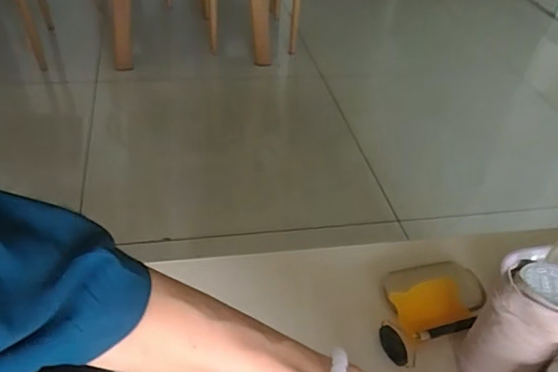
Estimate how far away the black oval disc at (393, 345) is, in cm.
45.4
